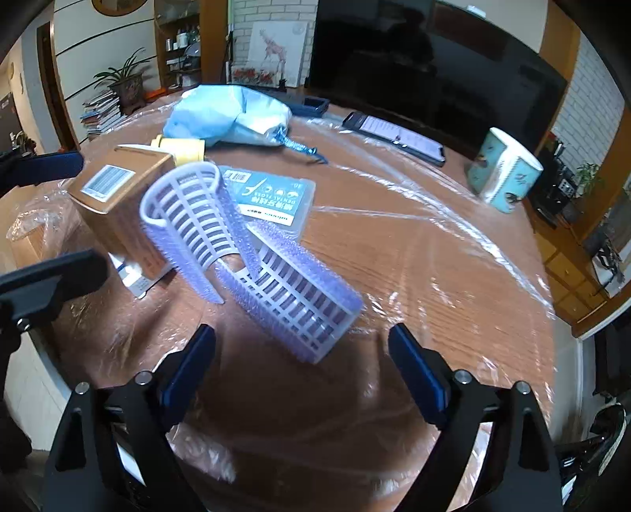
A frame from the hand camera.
Question: What is the depth value of the blue packet located at (272, 199) in metres?
Answer: The blue packet located at (272, 199) lies at roughly 0.149 meters from the camera.

Question: depth of the light blue cloth located at (227, 114)
Give it in metres.
Answer: The camera sees the light blue cloth located at (227, 114) at a depth of 0.179 meters.

Question: please estimate depth for the spot at (178, 101)
Give it in metres.
Answer: In this image, the depth of the spot at (178, 101) is roughly 0.317 meters.

